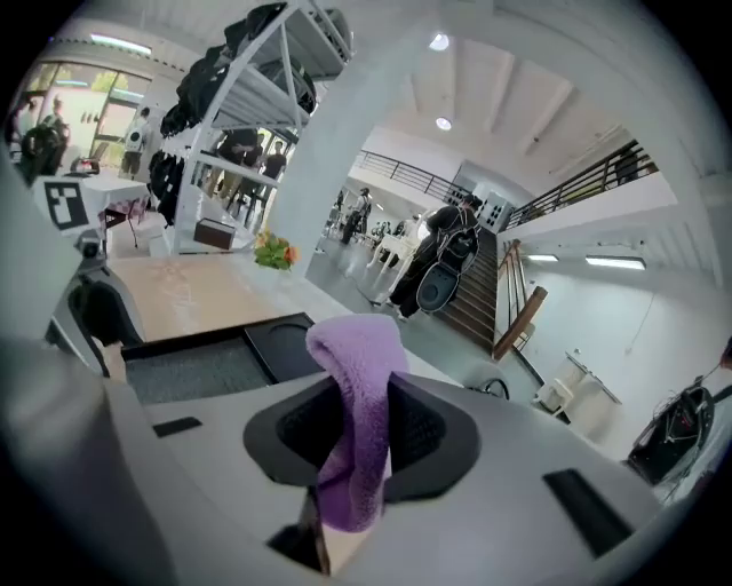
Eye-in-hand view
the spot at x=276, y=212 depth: 79.1 centimetres.
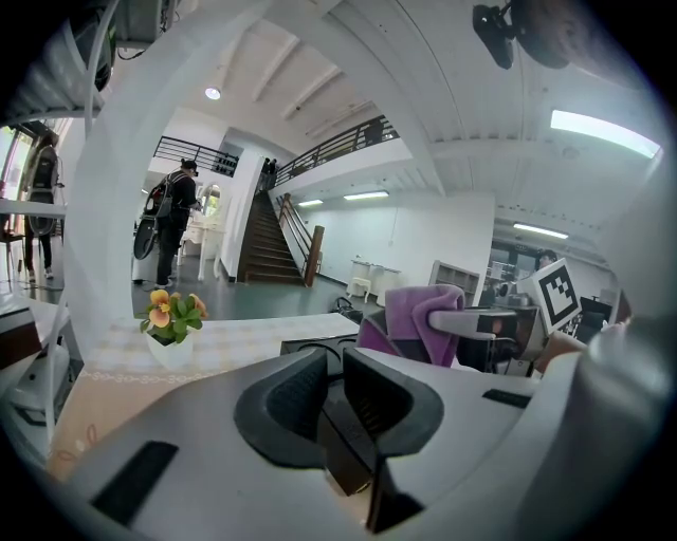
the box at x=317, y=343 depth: 30.9 centimetres.
